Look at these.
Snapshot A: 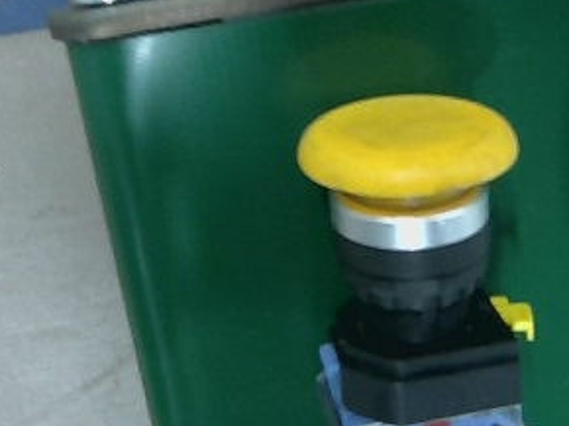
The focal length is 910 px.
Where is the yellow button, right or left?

Right

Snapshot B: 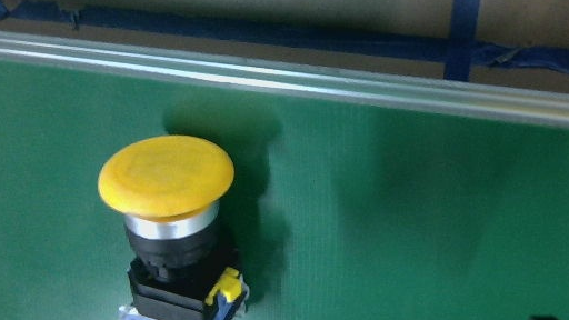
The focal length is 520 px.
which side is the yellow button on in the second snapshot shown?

Left

